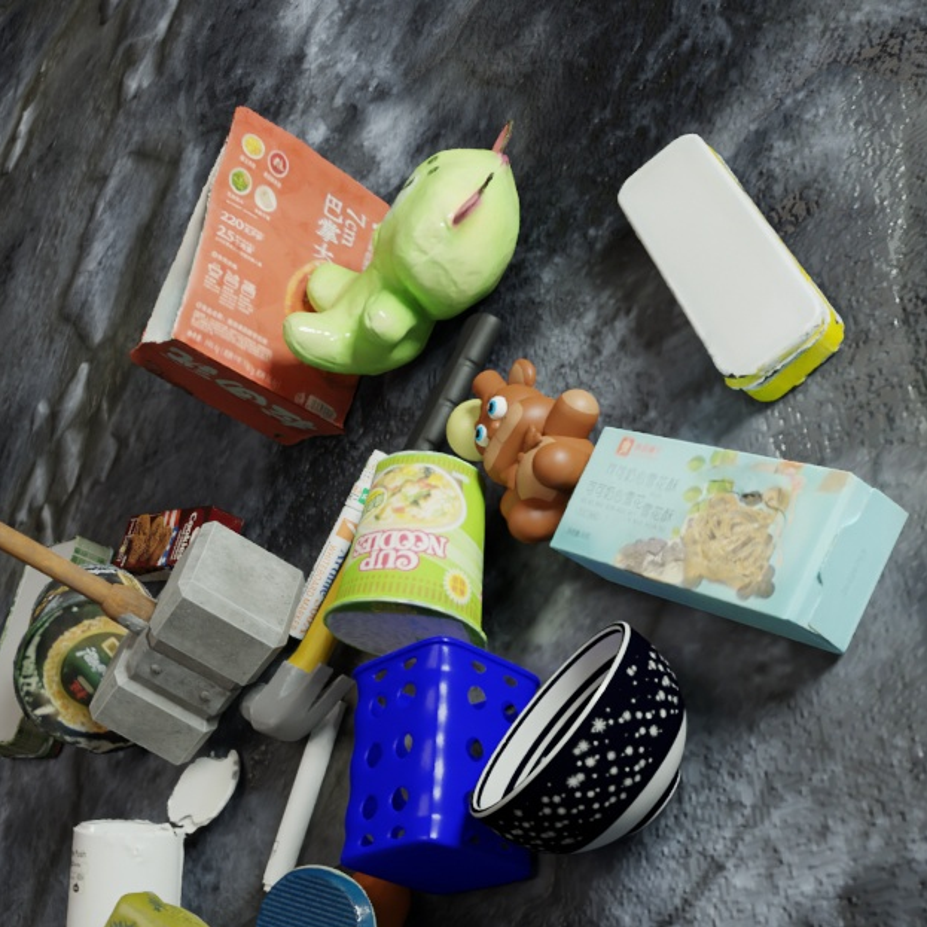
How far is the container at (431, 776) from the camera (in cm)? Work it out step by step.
Edges: (440, 636), (440, 893)
Actual span: about 14.1 cm
Span in the image = 893 - 636 = 257 px
Focal length: about 1370 px
Distance from the camera = focal length * actual span / span in the image = 1370 * 14.1 / 257 = 75.2 cm
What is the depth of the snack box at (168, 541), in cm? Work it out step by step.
Edges: (119, 567), (214, 506)
Actual span: about 9.6 cm
Span in the image = sqrt((214 - 119)^2 + (567 - 506)^2) = 113 px
Distance from the camera = focal length * actual span / span in the image = 1370 * 9.6 / 113 = 116.4 cm
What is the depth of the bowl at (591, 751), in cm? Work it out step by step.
Edges: (659, 652), (512, 842)
Actual span: about 11.7 cm
Span in the image = sqrt((659 - 512)^2 + (842 - 652)^2) = 240 px
Distance from the camera = focal length * actual span / span in the image = 1370 * 11.7 / 240 = 66.8 cm
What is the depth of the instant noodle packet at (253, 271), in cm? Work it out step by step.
Edges: (336, 166), (227, 416)
Actual span: about 21.1 cm
Span in the image = sqrt((336 - 227)^2 + (416 - 166)^2) = 273 px
Distance from the camera = focal length * actual span / span in the image = 1370 * 21.1 / 273 = 105.9 cm
